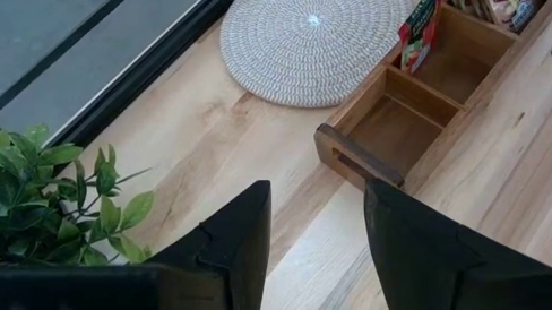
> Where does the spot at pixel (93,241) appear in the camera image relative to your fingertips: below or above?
Below.
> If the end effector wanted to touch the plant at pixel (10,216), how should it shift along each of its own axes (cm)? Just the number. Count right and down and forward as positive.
(-17.0, +6.2, +8.4)
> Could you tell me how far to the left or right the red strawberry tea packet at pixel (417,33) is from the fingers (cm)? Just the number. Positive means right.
+8.9
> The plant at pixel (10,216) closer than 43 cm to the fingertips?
Yes.
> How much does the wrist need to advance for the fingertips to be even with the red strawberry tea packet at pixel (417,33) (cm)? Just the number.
19.1
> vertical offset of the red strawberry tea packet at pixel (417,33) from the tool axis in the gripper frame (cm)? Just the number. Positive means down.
-3.2
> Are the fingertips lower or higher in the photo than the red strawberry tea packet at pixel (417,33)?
Lower.
